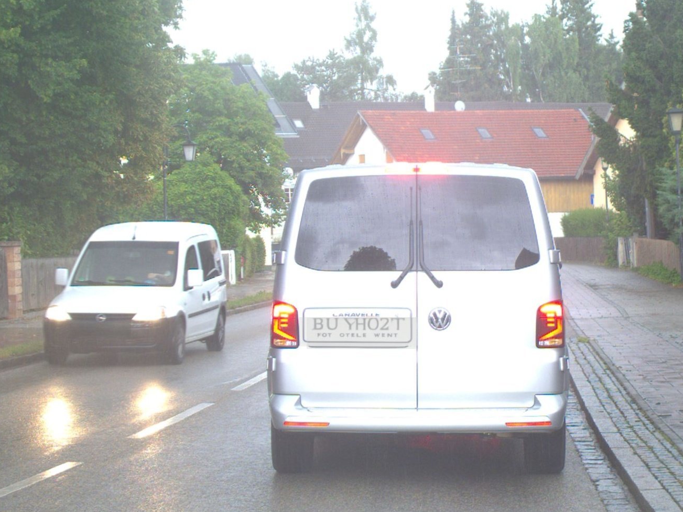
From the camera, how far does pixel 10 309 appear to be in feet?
106

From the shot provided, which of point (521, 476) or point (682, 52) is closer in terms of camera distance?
point (521, 476)

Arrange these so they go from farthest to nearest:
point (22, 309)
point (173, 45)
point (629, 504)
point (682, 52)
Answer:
1. point (682, 52)
2. point (173, 45)
3. point (22, 309)
4. point (629, 504)

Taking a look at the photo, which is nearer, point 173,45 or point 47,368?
point 47,368

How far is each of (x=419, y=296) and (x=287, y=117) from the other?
63.2 meters

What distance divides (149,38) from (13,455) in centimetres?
2320

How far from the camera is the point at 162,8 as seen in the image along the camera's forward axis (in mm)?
39151

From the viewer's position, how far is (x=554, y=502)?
10.3m

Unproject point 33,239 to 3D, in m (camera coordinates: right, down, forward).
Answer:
(-5.85, -0.31, 34.16)

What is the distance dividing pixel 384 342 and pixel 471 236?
80 cm

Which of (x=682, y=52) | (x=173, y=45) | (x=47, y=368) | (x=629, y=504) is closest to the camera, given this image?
(x=629, y=504)

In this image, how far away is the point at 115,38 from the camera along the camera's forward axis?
118ft

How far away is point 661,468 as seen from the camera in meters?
11.0

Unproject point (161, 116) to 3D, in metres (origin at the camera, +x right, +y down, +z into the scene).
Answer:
(-3.95, -3.05, 39.57)

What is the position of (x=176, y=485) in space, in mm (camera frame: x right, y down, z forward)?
(-971, 1342, 10597)

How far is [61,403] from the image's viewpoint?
16.5 m

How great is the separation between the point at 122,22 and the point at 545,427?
79.4 feet

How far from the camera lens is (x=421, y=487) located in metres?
10.6

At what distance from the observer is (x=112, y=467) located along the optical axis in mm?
12114

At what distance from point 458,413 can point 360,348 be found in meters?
0.69

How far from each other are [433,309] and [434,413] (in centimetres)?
60

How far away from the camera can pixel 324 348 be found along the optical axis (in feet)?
34.3

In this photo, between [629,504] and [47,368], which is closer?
[629,504]
